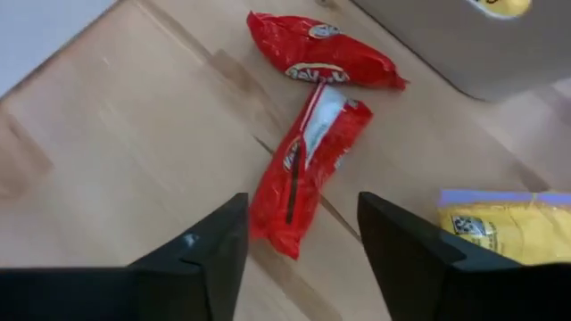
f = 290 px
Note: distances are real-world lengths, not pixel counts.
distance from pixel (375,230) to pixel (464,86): 10.3 cm
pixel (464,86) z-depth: 14.8 cm
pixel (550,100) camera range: 15.1 cm
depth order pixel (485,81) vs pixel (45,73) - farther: Pixel (45,73)
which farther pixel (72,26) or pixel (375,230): Pixel (72,26)
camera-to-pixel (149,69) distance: 16.3 cm
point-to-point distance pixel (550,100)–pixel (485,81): 4.8 cm
